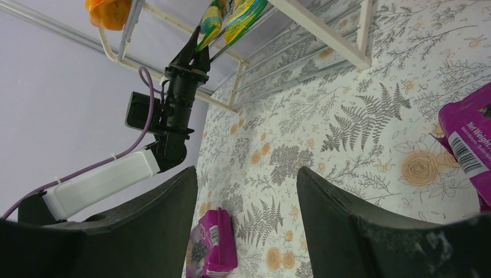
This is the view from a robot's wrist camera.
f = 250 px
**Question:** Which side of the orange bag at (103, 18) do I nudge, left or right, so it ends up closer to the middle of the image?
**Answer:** left

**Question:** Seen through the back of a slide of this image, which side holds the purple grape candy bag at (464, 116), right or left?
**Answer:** left

